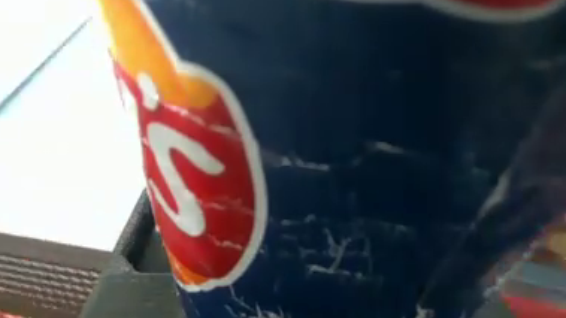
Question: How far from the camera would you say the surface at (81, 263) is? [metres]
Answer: 0.366 m

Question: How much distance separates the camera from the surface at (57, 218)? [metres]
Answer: 1.415 m

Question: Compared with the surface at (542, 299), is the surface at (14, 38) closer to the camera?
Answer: No

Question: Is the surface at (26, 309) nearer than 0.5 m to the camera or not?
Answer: Yes

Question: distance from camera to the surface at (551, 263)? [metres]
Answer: 0.308 m

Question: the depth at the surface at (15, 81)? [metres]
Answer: 1.713 m

